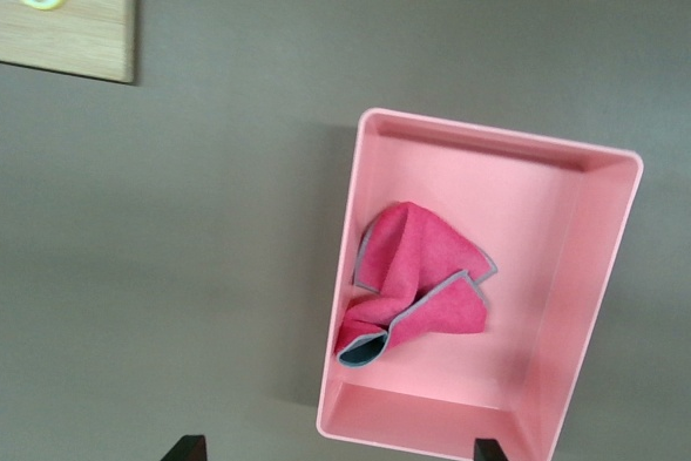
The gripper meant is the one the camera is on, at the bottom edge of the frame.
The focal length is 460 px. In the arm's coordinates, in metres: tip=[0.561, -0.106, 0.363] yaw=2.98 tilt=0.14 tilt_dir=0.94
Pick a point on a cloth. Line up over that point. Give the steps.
Cloth: at (414, 289)
Spot straight below the gripper: (382, 260)
Gap right in the picture ≈ 0.036 m
Gap up in the picture ≈ -0.027 m
Picture right, in the arm's axes = (cos(yaw), sin(yaw)) = (cos(2.98), sin(2.98)) = (-0.987, 0.161)
Picture up, in the arm's axes = (-sin(yaw), cos(yaw)) = (-0.161, -0.987)
Move = gap right × picture right + gap up × picture up = 0.036 × (-0.987, 0.161) + (-0.027) × (-0.161, -0.987) = (-0.031, 0.032) m
Goal = tip + move = (0.561, -0.106) + (-0.031, 0.032) = (0.530, -0.074) m
Length of the move = √((-0.031)² + 0.032²) = 0.045 m
Lined up to begin with (within 0.02 m)? 0.045 ≥ 0.02, so no
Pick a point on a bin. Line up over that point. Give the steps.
Bin: at (532, 347)
Spot straight below the gripper: (382, 260)
Gap right in the picture ≈ 0.174 m
Gap up in the picture ≈ -0.104 m
Picture right, in the arm's axes = (cos(yaw), sin(yaw)) = (cos(2.98), sin(2.98)) = (-0.987, 0.161)
Picture up, in the arm's axes = (-sin(yaw), cos(yaw)) = (-0.161, -0.987)
Move = gap right × picture right + gap up × picture up = 0.174 × (-0.987, 0.161) + (-0.104) × (-0.161, -0.987) = (-0.155, 0.131) m
Goal = tip + move = (0.561, -0.106) + (-0.155, 0.131) = (0.406, 0.025) m
Length of the move = √((-0.155)² + 0.131²) = 0.203 m
Lined up to begin with (within 0.02 m)? 0.203 ≥ 0.02, so no
